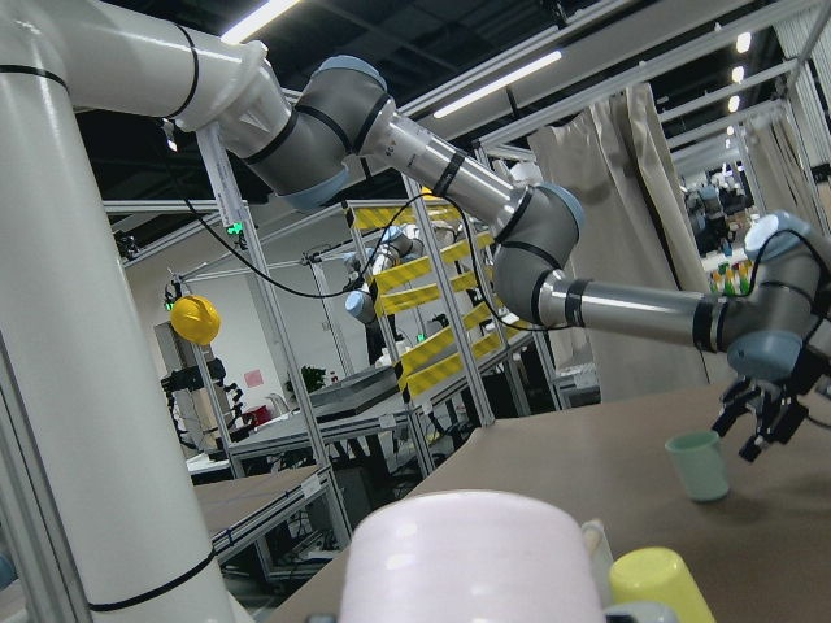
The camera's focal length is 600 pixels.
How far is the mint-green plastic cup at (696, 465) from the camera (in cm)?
87.4
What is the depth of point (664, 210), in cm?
188.5
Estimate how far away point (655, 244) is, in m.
1.942
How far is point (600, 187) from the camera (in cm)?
205.1
